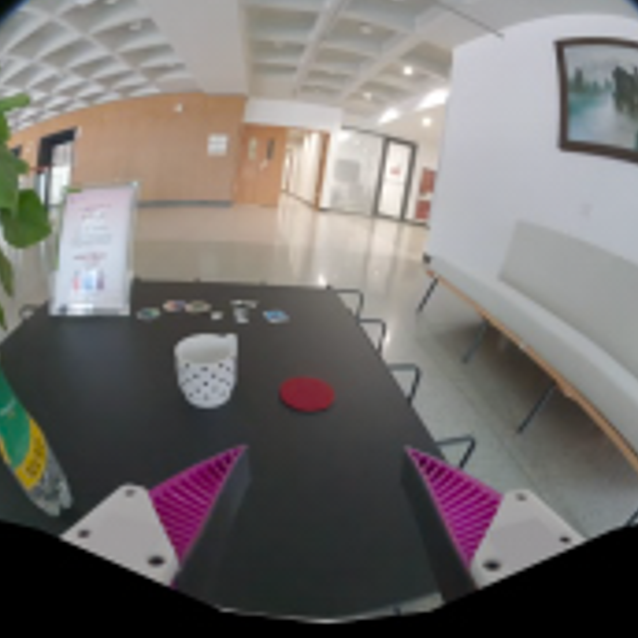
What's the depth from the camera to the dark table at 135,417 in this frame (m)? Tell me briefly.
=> 0.396 meters, roughly.
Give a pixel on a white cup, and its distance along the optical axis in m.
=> 205,369, 0.414 meters
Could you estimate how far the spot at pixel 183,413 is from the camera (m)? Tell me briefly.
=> 0.428 meters or so.
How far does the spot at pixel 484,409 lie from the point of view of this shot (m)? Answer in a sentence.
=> The camera is 1.134 meters from the spot at pixel 484,409.
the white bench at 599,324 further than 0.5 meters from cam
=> yes
